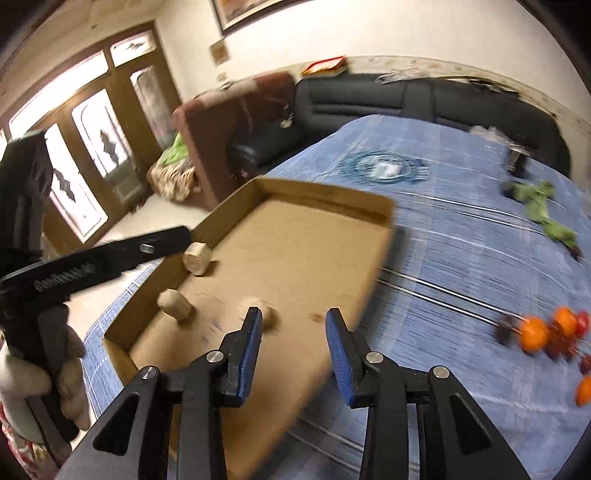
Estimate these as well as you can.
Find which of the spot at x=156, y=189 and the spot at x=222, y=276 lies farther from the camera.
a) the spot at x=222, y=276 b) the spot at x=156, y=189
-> b
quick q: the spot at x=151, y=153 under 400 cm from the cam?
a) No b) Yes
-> b
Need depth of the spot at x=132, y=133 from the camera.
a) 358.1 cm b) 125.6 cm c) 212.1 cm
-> c
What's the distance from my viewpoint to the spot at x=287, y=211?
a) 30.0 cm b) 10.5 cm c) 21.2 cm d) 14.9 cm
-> a
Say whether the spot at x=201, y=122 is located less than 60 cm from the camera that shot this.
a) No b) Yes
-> a
